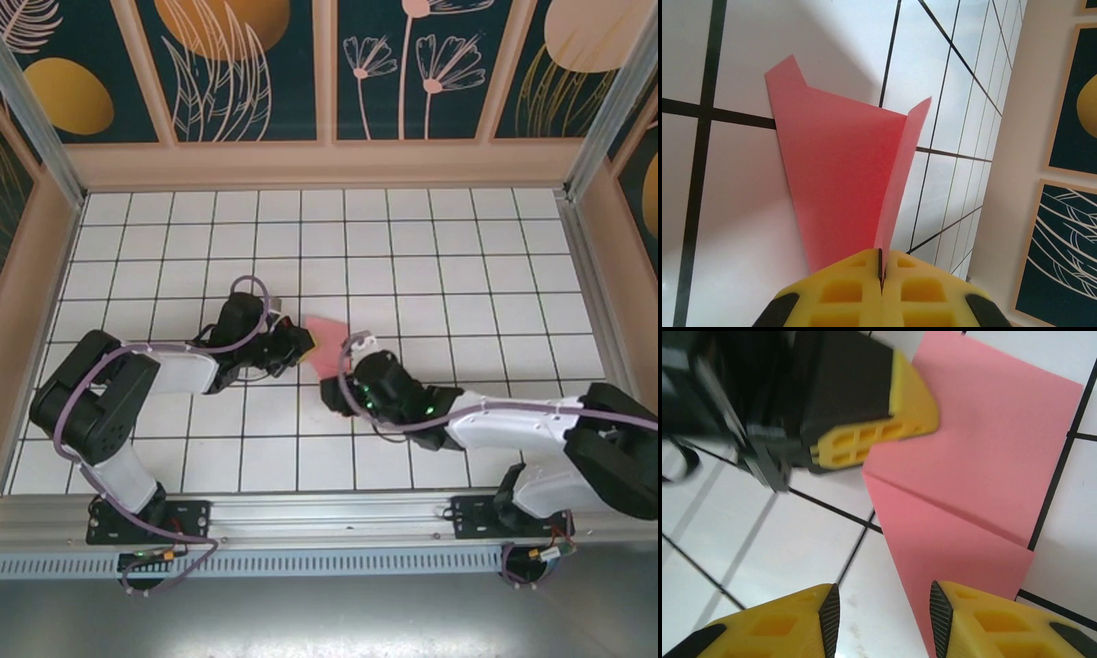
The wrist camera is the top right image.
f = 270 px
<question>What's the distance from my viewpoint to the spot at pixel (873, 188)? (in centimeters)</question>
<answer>13.7</answer>
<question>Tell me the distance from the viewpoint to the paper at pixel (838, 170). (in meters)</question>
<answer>0.126</answer>
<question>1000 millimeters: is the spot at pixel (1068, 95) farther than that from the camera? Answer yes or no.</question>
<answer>No.</answer>
